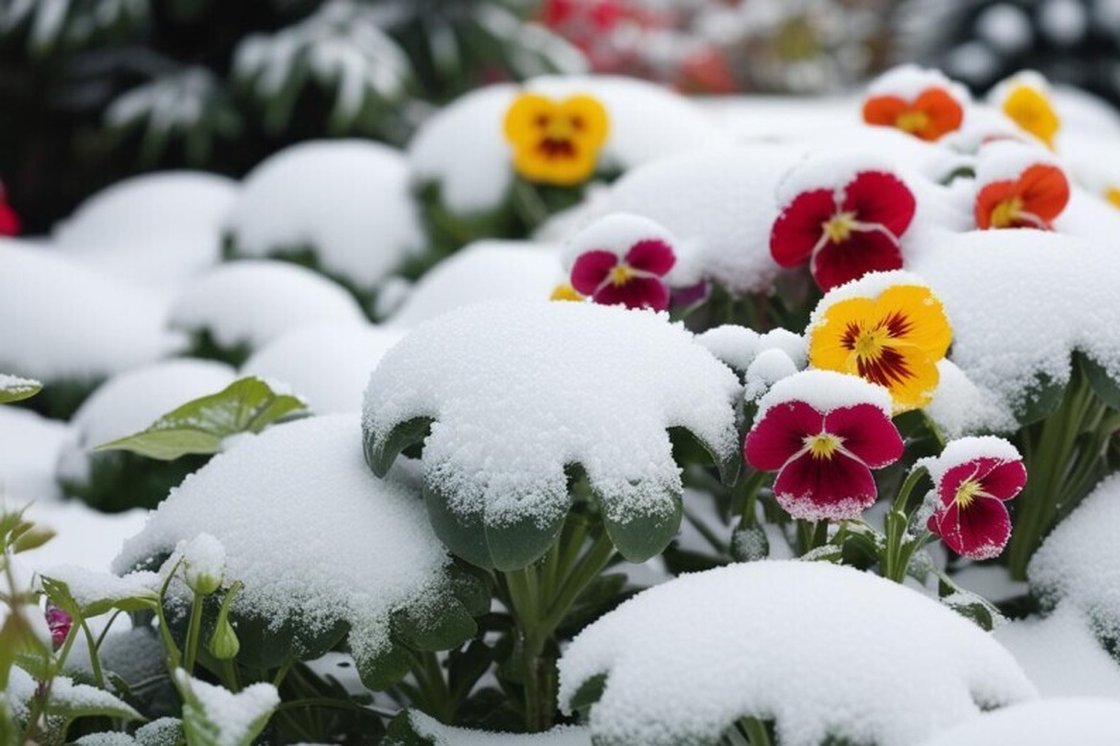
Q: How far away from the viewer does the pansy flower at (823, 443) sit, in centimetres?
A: 69.2 cm
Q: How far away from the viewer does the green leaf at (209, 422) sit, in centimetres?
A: 82.0 cm
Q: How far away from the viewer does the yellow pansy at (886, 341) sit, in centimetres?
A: 72.4 cm
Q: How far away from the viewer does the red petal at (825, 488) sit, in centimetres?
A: 69.7 cm
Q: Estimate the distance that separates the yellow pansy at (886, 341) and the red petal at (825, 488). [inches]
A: 2.7 in
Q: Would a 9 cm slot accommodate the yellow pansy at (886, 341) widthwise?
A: Yes
